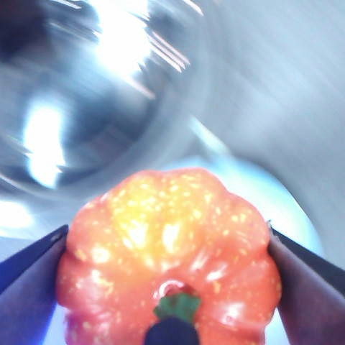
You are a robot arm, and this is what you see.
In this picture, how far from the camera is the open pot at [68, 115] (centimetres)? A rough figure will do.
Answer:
roughly 32 cm
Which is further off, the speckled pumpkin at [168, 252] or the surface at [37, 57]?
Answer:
the surface at [37, 57]
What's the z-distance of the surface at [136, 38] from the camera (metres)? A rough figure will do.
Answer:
roughly 0.31 m
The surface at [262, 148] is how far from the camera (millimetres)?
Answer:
roughly 361 mm
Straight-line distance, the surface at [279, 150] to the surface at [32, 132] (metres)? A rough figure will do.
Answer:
roughly 0.26 m
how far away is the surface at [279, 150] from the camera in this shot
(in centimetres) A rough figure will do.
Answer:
roughly 36 cm
